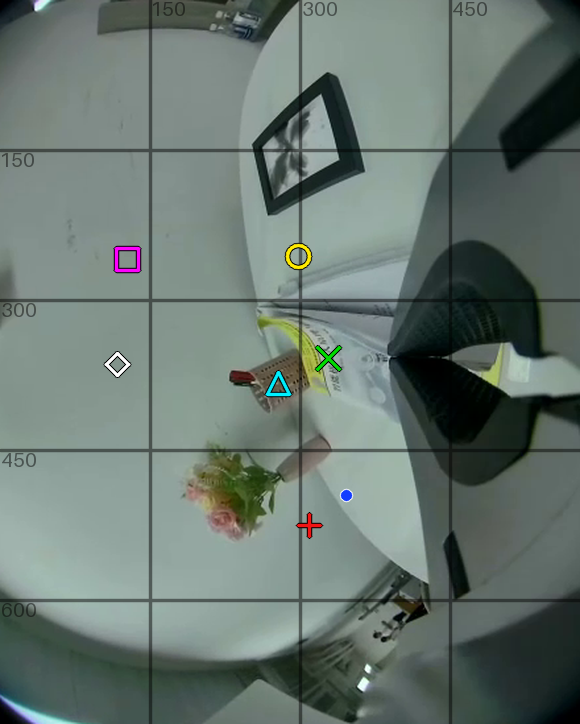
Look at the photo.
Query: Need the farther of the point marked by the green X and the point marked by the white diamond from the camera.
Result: the point marked by the white diamond
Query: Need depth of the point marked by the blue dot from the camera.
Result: about 50.8 centimeters
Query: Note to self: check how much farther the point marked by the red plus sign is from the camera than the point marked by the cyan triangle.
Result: about 31.8 centimeters
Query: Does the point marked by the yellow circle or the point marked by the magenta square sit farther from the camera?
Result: the point marked by the magenta square
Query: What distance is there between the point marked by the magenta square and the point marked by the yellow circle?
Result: about 33.9 centimeters
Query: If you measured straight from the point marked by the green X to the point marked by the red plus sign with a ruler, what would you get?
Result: about 74.9 centimeters
